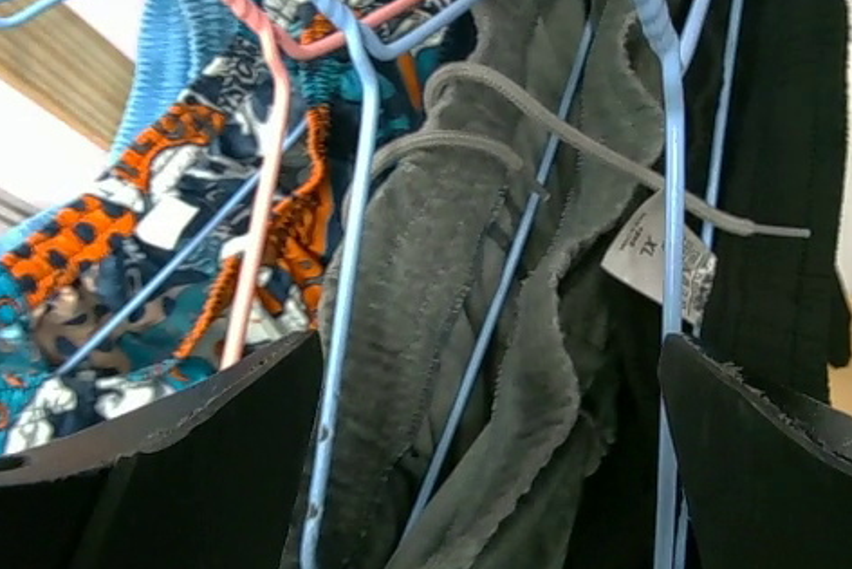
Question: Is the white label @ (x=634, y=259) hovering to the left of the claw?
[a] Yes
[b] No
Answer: [b]

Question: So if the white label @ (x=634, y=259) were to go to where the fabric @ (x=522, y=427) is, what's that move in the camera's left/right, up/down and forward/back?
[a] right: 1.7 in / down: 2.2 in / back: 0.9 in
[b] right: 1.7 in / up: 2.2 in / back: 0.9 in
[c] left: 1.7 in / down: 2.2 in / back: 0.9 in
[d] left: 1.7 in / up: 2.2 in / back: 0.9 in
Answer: [c]

